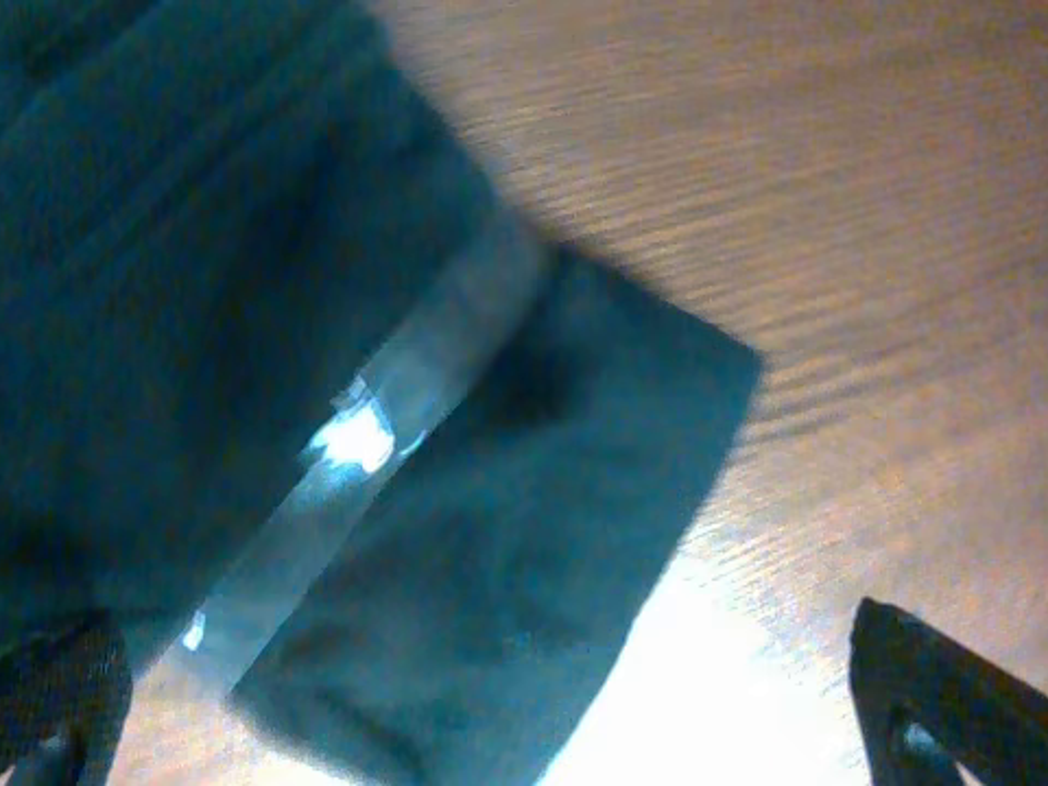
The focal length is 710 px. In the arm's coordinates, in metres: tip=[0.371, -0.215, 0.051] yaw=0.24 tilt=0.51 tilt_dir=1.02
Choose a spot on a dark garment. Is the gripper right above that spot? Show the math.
Dark garment: pixel (173, 199)
Going straight down, the gripper lands at: (358, 535)
Gap right in the picture ≈ -0.034 m
Gap up in the picture ≈ 0.066 m
Picture right, in the arm's axes = (cos(yaw), sin(yaw)) = (cos(0.24), sin(0.24)) = (0.971, 0.238)
Picture up, in the arm's axes = (-sin(yaw), cos(yaw)) = (-0.238, 0.971)
Move = gap right × picture right + gap up × picture up = -0.034 × (0.971, 0.238) + 0.066 × (-0.238, 0.971) = (-0.049, 0.056) m
Target = tip + move = (0.371, -0.215) + (-0.049, 0.056) = (0.322, -0.159) m
Distance to move = √((-0.049)² + 0.056²) = 0.074 m
Lined up (within 0.02 m)? 0.074 ≥ 0.02, so no
